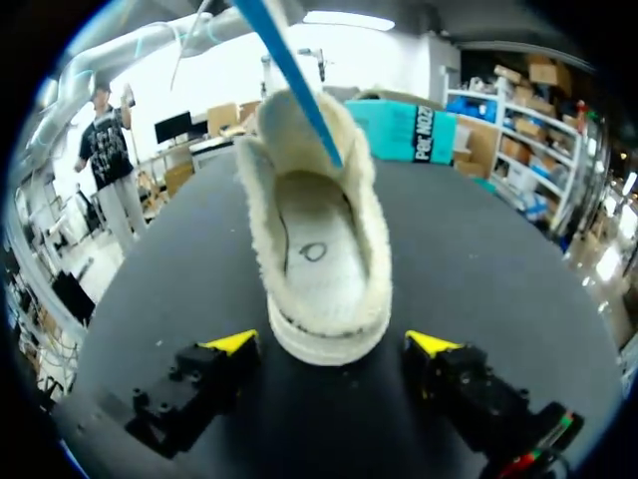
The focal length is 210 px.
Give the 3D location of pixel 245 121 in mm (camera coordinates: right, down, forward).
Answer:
(-717, -1110, 1364)

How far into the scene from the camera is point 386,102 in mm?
347

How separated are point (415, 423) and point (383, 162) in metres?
0.470

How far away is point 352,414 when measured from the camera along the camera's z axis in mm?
89

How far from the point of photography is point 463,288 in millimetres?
155

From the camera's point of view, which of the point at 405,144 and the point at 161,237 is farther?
the point at 405,144

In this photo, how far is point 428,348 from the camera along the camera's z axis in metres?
0.080

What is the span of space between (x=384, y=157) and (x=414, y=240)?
315 millimetres

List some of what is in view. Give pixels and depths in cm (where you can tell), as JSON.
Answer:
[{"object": "teal box", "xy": [404, 131], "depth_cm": 39.6}, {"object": "insole", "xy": [324, 254]}]

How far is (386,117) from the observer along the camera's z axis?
37.2 centimetres

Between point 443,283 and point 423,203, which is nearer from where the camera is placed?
point 443,283

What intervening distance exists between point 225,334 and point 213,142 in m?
1.524

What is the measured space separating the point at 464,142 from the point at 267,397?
246.8 cm

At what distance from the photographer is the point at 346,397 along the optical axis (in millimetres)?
97

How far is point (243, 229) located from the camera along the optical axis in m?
0.224

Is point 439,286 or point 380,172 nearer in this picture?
point 439,286

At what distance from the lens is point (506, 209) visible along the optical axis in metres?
0.291

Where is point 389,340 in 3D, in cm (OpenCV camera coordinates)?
(3.7, 5.6, 12.5)
